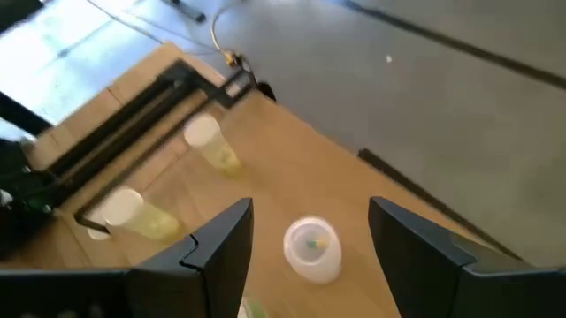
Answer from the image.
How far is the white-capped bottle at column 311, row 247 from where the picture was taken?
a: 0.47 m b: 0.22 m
b
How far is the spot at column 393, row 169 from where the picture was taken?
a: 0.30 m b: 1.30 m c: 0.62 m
b
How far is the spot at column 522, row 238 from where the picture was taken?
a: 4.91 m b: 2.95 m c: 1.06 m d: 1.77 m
c
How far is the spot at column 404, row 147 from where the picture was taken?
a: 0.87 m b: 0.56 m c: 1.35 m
c
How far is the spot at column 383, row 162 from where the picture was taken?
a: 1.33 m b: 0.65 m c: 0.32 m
a
